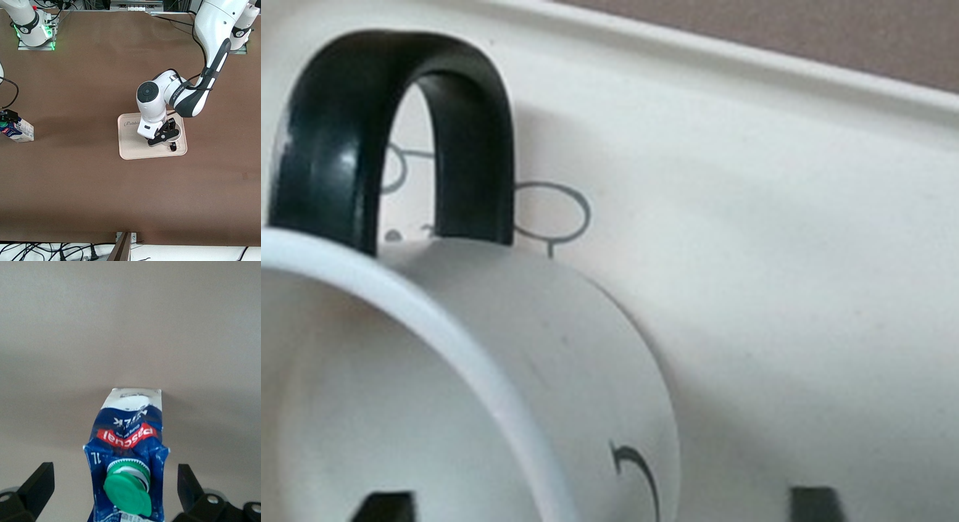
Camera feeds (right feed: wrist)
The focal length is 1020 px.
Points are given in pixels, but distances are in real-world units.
Input: From the point at column 957, row 349, how far is the point at column 546, row 232?
Output: About 3.2 inches.
Input: What's the distance to the point at column 346, row 430 from the camera position?
Output: 8.5 inches.
Input: How far apart, point to point, are the point at column 792, row 478 and the point at column 605, row 88?
Output: Best guess: 3.3 inches.
Input: Are the camera and the point at column 546, row 232 separated by more than 10 inches?
Output: No.
Input: What is the Euclidean distance between the point at column 322, row 486 and the point at column 346, row 430?
Output: About 0.5 inches apart.
Input: the depth at the point at column 322, row 486?
Output: 8.5 inches.
